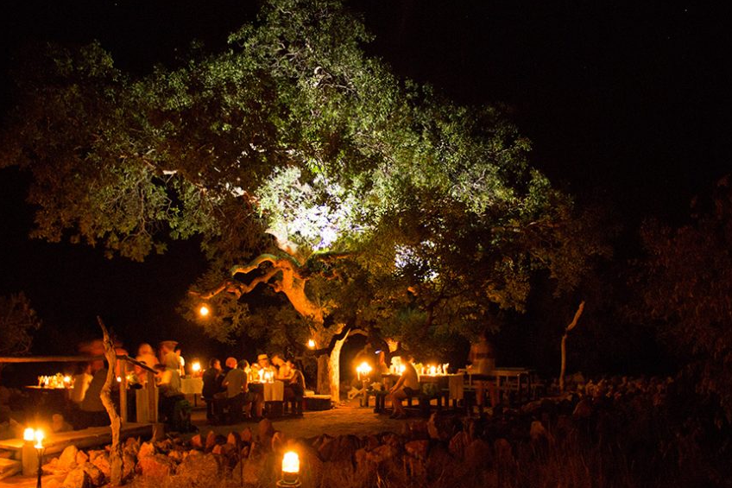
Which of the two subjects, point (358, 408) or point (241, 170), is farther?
point (358, 408)

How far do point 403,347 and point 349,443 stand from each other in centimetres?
822

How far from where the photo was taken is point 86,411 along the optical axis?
11.6m

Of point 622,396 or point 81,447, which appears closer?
point 81,447

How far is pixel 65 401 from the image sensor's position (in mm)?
12700

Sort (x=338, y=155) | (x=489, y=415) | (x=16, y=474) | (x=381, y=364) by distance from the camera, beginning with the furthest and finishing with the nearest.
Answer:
1. (x=381, y=364)
2. (x=338, y=155)
3. (x=489, y=415)
4. (x=16, y=474)

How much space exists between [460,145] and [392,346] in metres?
5.05

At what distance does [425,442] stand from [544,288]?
17.7 metres

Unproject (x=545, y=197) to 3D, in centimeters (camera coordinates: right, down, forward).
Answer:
(369, -96, 1633)

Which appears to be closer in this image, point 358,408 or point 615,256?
point 358,408

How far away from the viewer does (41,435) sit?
857cm

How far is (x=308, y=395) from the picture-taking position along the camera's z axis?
17.8 meters

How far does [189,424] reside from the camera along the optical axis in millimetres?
13299

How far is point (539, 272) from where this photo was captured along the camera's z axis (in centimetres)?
2552

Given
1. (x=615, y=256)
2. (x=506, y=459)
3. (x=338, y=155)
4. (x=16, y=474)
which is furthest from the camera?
(x=615, y=256)

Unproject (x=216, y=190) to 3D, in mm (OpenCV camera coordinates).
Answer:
(-2991, -1069, 15774)

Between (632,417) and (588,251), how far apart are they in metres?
5.54

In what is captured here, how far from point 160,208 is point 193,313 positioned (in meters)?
2.48

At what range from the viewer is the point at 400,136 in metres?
15.4

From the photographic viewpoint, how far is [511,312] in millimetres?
27005

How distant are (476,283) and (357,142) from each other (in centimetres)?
429

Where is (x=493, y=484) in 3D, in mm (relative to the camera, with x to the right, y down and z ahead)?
(1232, 2332, 7694)

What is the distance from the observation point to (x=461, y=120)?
16.6 meters
